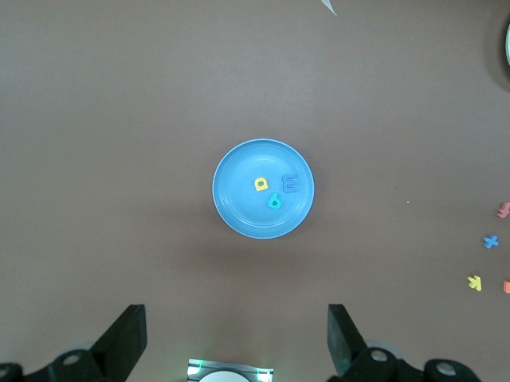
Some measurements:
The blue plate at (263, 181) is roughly 0.20 meters across.
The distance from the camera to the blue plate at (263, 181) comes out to 0.61 meters.
